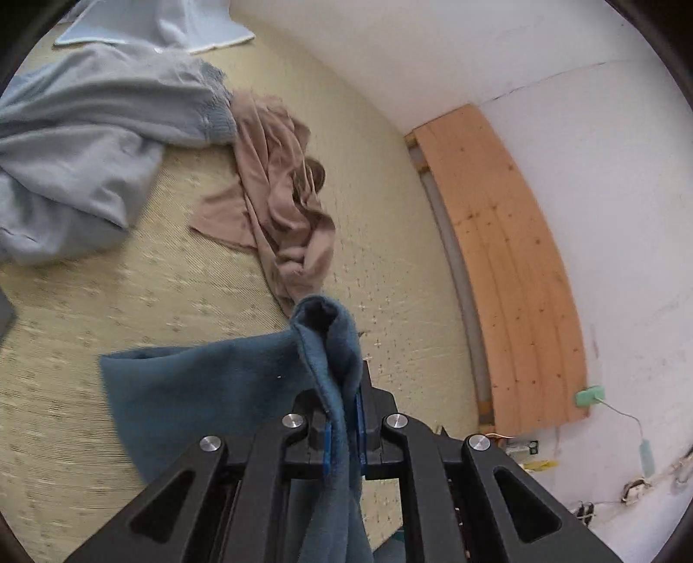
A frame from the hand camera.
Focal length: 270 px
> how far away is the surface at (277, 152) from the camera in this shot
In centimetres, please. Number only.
34.9
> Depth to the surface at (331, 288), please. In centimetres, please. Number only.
43.0
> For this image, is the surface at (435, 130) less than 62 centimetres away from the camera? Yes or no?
no
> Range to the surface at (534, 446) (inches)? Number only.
27.8
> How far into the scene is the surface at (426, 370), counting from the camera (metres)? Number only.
0.610
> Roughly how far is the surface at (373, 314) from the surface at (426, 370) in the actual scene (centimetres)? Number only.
23.4
